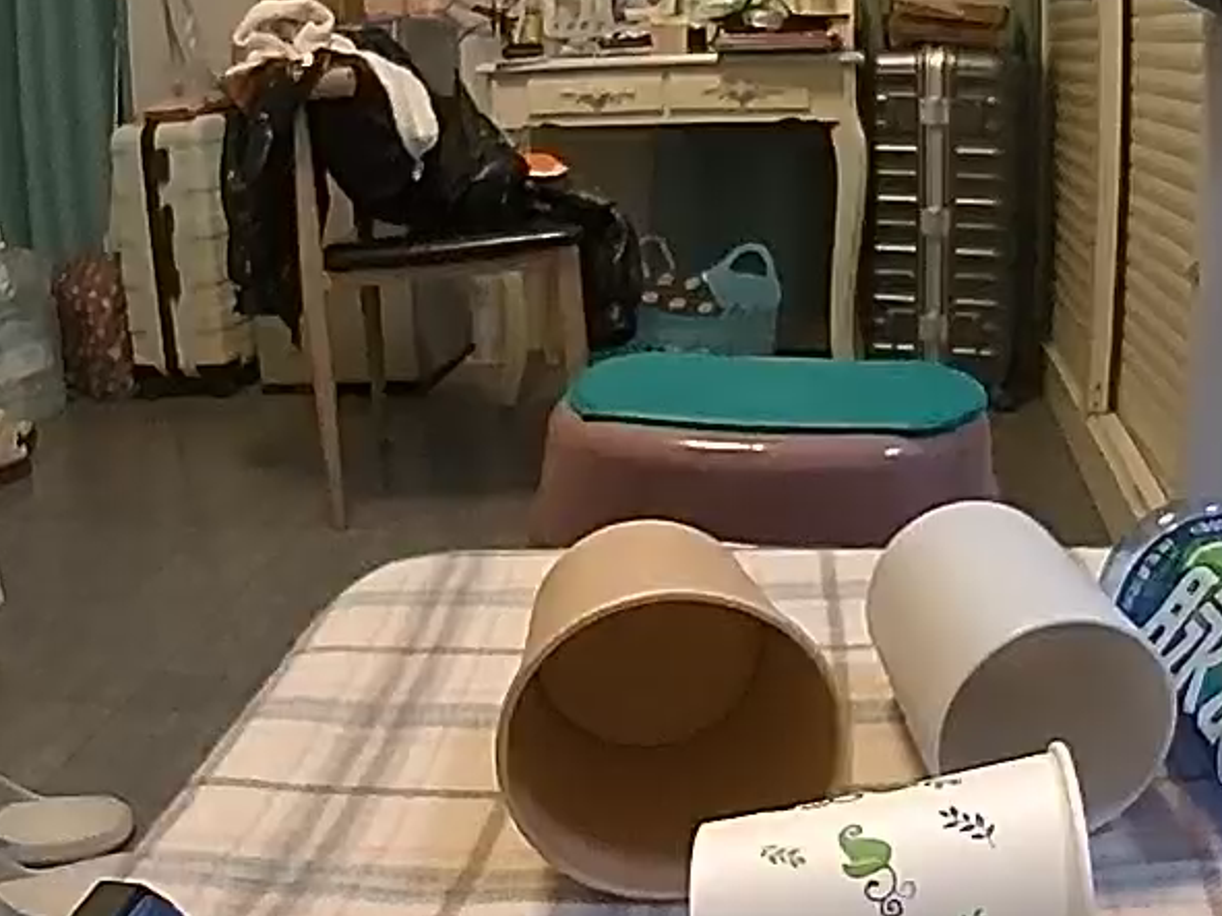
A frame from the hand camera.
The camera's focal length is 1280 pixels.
**Question:** Suppose the robot picks up the plain white cup at pixel (1018, 664), then the brown paper cup at pixel (660, 706). Which way does its hand move between the picks, right or left?
**Answer:** left

**Question:** Say the plain white cup at pixel (1018, 664) is blown rightward. Does it drift toward the middle or the edge of the image?
**Answer:** the edge

